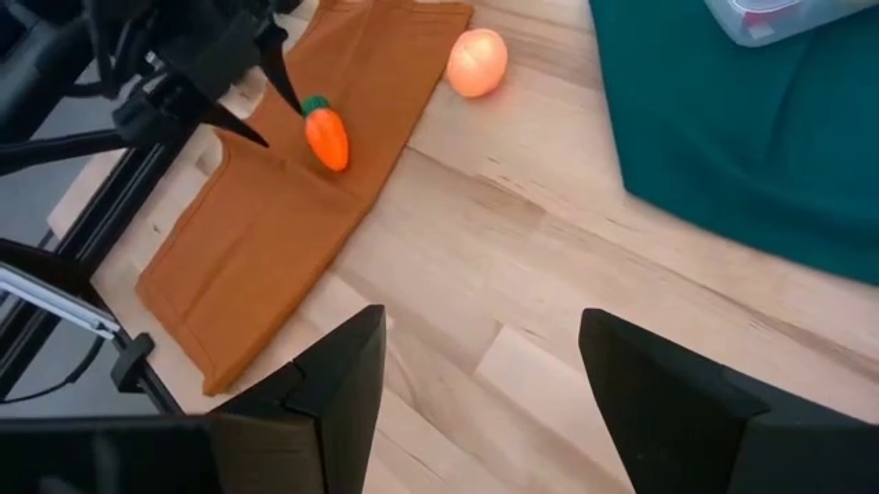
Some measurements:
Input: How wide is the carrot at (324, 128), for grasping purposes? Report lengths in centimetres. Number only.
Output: 3.8
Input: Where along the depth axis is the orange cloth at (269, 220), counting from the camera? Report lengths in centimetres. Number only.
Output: 46.4
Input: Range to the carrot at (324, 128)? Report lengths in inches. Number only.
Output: 17.2
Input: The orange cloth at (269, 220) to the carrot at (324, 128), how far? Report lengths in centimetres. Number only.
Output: 11.2
